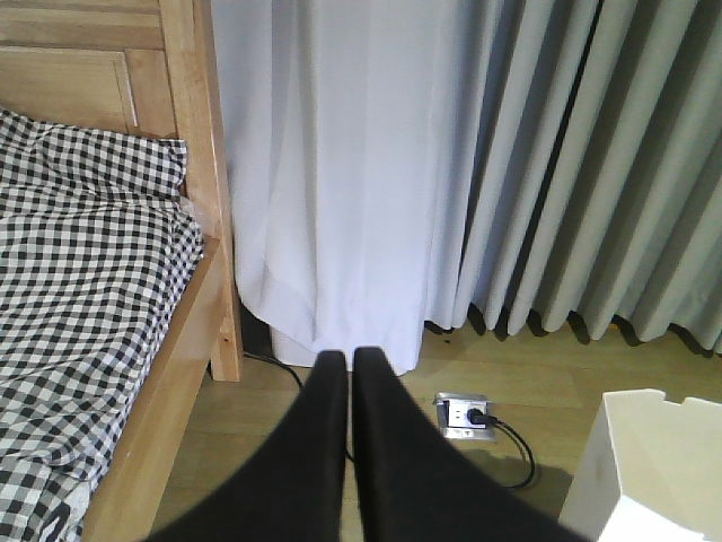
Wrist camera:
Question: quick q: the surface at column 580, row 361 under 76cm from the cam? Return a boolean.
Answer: False

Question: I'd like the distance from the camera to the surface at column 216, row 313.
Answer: It's 110.1cm away.

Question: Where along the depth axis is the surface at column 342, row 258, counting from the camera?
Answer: 114.5cm.

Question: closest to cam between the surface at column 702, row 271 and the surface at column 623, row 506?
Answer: Looks like the surface at column 623, row 506.

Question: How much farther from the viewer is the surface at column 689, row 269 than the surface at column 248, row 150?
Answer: Close to 24.8cm.

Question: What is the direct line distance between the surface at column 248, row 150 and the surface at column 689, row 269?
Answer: Close to 106.0cm.

